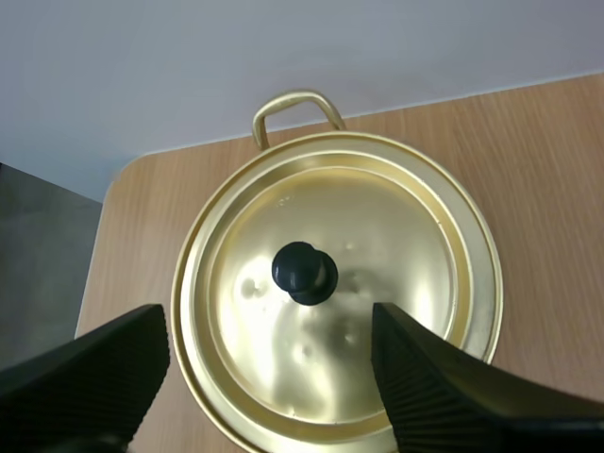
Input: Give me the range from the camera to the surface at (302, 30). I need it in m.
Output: 0.219 m
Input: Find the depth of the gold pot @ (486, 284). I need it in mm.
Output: 161 mm
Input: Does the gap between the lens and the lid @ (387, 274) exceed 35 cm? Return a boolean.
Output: false
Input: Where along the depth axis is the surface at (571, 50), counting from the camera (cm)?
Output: 23.0 cm
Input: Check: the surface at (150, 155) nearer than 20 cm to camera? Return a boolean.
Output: false
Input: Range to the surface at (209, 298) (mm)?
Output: 209 mm
